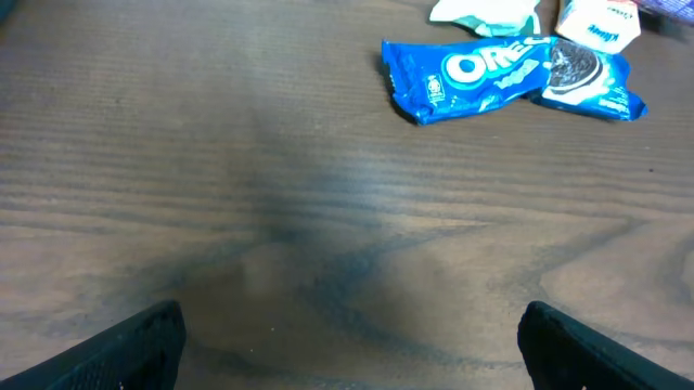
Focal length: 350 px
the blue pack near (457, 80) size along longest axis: 10 centimetres.
